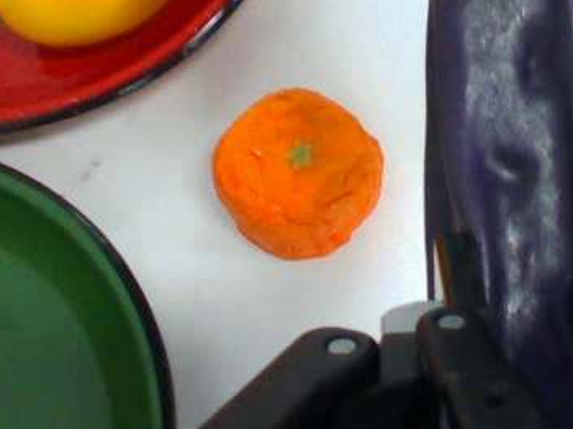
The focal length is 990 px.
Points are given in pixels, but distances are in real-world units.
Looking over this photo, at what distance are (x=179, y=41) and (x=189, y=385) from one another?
0.421ft

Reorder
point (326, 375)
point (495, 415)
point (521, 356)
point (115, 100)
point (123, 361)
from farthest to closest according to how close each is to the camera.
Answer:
point (115, 100), point (123, 361), point (521, 356), point (326, 375), point (495, 415)

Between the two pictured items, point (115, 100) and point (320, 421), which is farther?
point (115, 100)

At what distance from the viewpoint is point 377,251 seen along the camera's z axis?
38.4 cm

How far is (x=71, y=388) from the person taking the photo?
37.3 cm

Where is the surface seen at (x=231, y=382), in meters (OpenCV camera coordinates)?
(-0.020, 0.063, 0.379)

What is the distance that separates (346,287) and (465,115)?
19.7 cm

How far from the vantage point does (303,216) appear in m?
0.34

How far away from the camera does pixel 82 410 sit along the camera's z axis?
0.37 metres

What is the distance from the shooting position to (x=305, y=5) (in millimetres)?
406

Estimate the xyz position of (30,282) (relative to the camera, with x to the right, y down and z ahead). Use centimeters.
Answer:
(-9.4, 2.5, 38.1)

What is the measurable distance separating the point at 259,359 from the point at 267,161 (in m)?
0.08

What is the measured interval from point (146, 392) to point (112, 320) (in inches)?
1.17

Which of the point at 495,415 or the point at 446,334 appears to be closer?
the point at 495,415

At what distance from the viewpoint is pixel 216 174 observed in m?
0.35

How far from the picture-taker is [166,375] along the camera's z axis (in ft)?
1.16

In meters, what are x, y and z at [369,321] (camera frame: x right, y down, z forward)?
(0.032, 0.041, 0.379)

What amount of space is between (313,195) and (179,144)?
3.20 inches

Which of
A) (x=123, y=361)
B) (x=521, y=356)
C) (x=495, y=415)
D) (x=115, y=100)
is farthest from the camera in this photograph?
(x=115, y=100)

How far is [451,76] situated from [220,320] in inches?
8.24

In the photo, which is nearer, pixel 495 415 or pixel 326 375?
pixel 495 415

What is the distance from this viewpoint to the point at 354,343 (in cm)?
14.7

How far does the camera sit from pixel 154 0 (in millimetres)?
384
